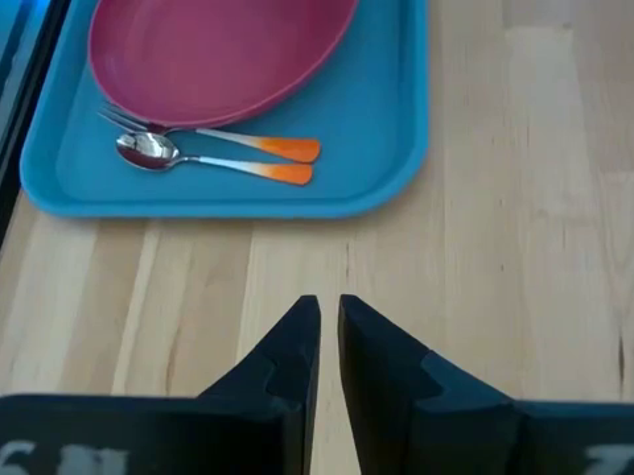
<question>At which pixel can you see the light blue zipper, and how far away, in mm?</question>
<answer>I can't see the light blue zipper here.</answer>
